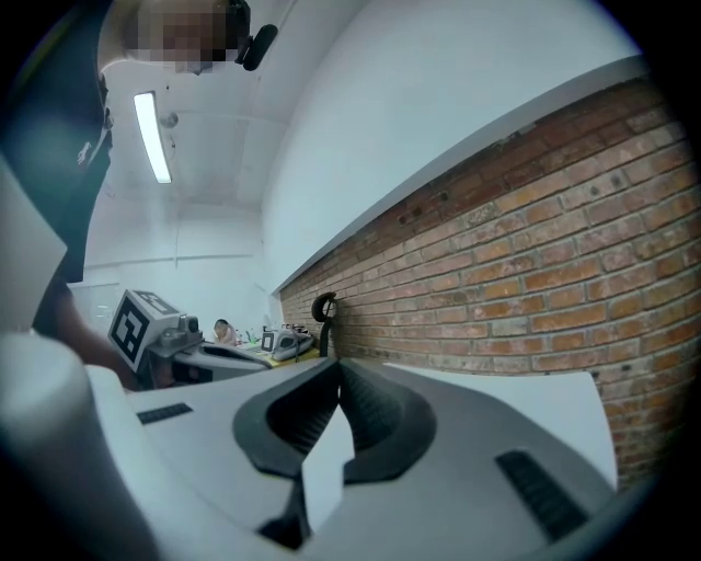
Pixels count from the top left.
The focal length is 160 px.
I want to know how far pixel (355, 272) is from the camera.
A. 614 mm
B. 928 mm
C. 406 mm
B
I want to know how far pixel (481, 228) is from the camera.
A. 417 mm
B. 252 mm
A
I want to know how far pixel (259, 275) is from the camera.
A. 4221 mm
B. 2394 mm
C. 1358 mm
B
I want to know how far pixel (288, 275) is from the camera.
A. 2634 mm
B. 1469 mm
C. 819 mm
B
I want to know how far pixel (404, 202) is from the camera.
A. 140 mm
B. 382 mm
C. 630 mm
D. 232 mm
C
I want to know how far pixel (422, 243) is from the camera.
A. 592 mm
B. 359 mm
A
